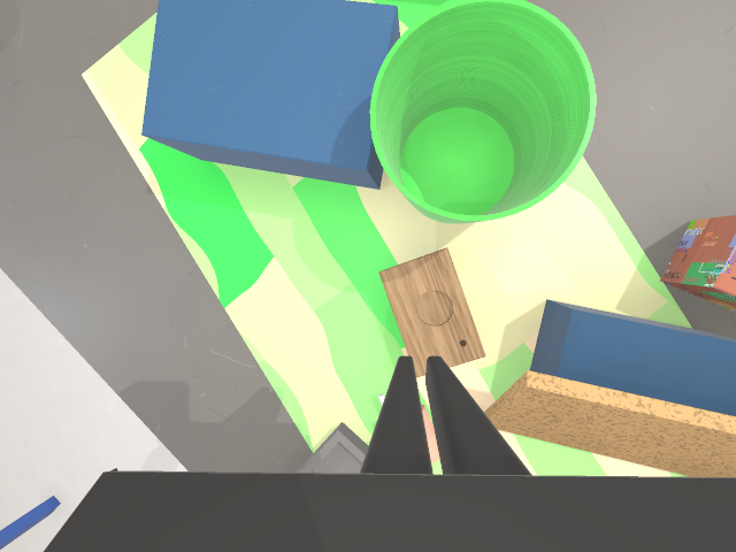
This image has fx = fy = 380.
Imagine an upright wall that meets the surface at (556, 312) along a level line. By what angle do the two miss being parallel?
About 0 deg
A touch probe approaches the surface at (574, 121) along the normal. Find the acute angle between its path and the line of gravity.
About 87 deg
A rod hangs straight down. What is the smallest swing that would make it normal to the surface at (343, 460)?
About 0 deg
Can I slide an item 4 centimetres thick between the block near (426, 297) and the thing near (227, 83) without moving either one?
Yes
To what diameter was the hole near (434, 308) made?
About 2 centimetres
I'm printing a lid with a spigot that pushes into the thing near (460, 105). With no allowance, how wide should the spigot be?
About 9 centimetres
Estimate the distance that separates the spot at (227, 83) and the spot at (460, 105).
About 14 centimetres
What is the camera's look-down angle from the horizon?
About 81 deg
